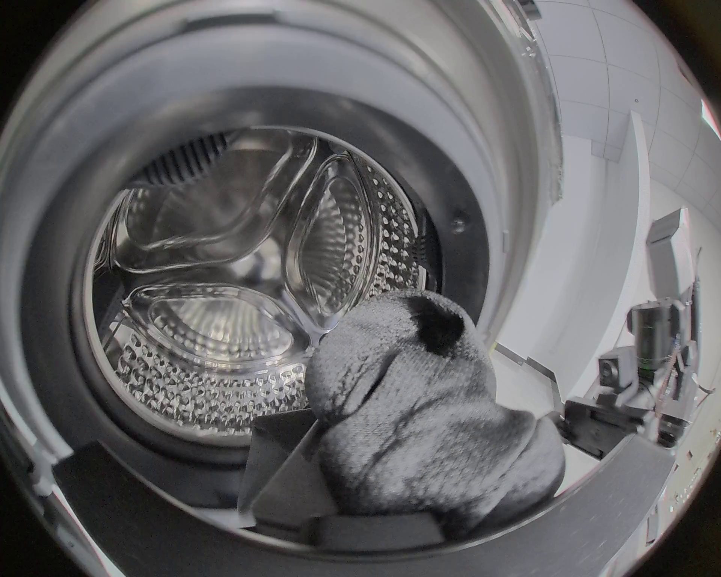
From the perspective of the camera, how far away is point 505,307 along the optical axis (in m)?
0.20

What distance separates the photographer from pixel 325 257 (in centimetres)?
38.6

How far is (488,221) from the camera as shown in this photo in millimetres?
93

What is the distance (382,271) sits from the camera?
0.41 meters

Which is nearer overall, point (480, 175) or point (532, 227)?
point (480, 175)

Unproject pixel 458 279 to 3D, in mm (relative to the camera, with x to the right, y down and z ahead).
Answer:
(81, -7, 148)

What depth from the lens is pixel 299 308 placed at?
38.7 centimetres

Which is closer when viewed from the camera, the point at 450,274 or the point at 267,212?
the point at 450,274

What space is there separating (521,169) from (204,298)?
0.43 m

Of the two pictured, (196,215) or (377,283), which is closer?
(196,215)

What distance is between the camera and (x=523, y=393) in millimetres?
1108

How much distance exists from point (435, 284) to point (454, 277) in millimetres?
34

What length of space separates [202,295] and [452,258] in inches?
14.22

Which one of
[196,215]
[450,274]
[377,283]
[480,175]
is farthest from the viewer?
[377,283]

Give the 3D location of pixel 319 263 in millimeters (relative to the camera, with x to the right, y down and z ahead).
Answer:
(-82, -49, 383)

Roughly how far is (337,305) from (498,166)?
410mm

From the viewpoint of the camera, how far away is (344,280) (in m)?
0.45

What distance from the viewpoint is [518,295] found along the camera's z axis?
20.4 centimetres

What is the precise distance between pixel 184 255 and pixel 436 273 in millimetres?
348

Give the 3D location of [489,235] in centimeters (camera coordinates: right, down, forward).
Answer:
(7.6, -3.1, 9.9)

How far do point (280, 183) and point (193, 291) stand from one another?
0.747 feet

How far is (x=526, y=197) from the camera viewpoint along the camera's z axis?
12.4cm

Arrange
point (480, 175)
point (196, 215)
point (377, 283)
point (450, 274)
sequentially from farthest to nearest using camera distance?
point (377, 283)
point (196, 215)
point (450, 274)
point (480, 175)
